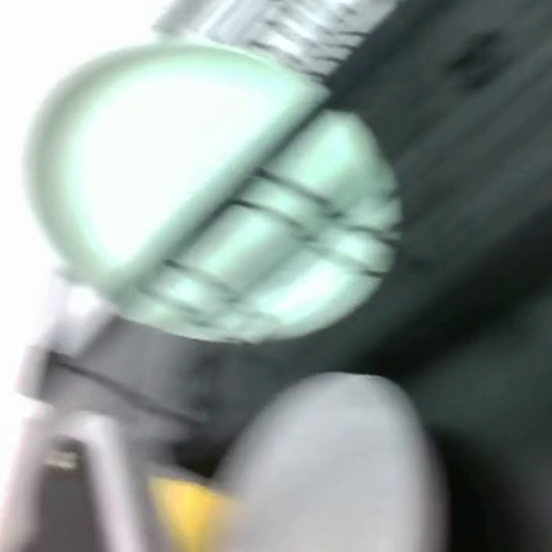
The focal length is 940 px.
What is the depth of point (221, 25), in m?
0.70
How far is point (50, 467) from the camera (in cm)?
28.5
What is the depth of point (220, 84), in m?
0.44
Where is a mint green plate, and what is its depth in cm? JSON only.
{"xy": [140, 140], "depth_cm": 45.6}
